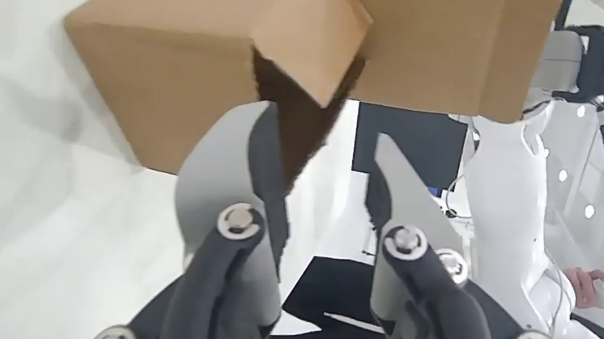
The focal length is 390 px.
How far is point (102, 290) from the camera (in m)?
0.185
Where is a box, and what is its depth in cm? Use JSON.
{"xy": [198, 35], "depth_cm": 12.7}
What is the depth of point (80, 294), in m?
0.173
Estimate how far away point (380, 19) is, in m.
0.184
